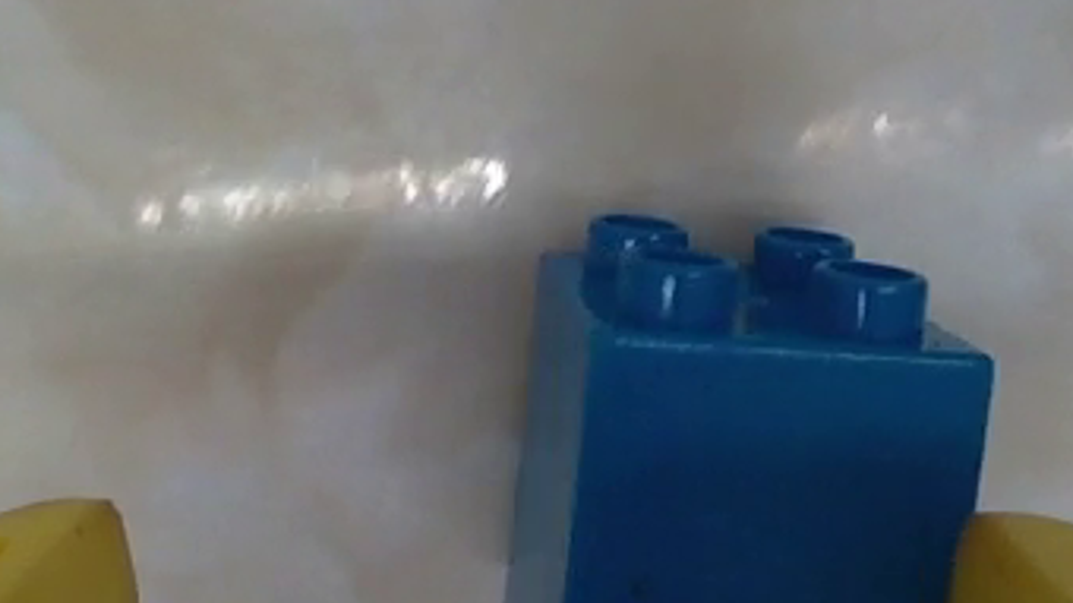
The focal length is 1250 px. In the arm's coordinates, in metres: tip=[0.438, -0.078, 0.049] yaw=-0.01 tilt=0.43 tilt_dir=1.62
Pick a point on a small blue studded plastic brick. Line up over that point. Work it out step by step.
Small blue studded plastic brick: at (749, 544)
Going straight down, the gripper lands at: (543, 546)
Gap right in the picture ≈ 0.016 m
Gap up in the picture ≈ 0.000 m
Picture right, in the arm's axes = (cos(yaw), sin(yaw)) = (cos(-0.01), sin(-0.01)) = (1.000, -0.010)
Picture up, in the arm's axes = (-sin(yaw), cos(yaw)) = (0.010, 1.000)
Move = gap right × picture right + gap up × picture up = 0.016 × (1.000, -0.010) + 0.000 × (0.010, 1.000) = (0.016, 0.000) m
New position = tip + move = (0.438, -0.078) + (0.016, 0.000) = (0.454, -0.078) m
Length of the move = √(0.016² + 0.000²) = 0.016 m
Lined up already (within 0.02 m)? 0.016 < 0.02, so yes
